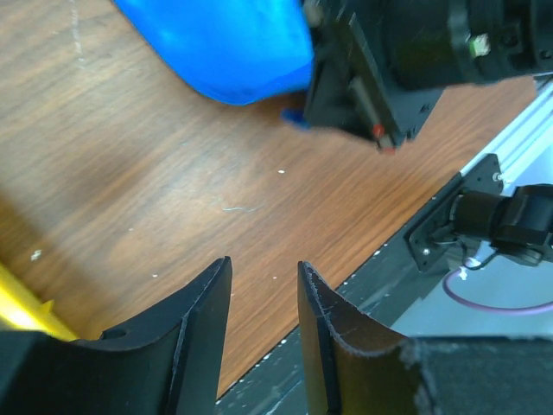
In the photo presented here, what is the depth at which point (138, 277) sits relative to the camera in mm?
289

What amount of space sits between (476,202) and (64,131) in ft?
1.489

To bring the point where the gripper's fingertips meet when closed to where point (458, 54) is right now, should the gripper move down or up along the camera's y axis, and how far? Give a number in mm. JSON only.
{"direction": "up", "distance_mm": 86}

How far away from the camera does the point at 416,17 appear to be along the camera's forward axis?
135 millimetres

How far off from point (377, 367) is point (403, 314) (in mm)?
471

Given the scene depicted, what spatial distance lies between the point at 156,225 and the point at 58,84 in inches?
4.92

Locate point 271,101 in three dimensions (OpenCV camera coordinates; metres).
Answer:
(-0.010, -0.101, 0.313)

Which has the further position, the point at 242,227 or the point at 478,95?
the point at 478,95

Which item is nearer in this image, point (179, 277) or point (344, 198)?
point (179, 277)

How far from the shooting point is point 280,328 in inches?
14.79

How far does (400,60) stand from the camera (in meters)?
0.149

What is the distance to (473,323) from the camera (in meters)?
0.561

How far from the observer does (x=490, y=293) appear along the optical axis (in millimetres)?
567

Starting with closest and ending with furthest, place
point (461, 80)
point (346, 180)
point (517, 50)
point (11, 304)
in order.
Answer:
point (517, 50)
point (461, 80)
point (11, 304)
point (346, 180)

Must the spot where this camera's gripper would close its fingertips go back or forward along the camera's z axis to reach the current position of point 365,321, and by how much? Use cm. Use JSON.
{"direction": "back", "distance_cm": 6.6}

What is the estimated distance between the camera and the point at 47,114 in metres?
0.235

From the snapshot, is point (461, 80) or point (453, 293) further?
point (453, 293)

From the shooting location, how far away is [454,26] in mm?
126

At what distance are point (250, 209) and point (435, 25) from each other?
0.227 m

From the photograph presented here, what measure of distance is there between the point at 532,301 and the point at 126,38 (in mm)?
782

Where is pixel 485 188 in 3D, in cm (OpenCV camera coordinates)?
(30.0, -3.2, 49.4)

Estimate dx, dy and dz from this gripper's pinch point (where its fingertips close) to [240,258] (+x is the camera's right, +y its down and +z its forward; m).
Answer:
(-0.033, 0.024, 0.185)

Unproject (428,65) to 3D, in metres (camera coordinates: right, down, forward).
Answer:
(0.062, -0.062, 0.143)

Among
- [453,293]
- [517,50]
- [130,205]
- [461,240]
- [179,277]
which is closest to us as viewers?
[517,50]

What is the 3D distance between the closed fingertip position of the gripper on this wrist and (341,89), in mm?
125

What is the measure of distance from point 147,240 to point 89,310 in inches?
2.87

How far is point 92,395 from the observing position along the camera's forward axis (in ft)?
0.143
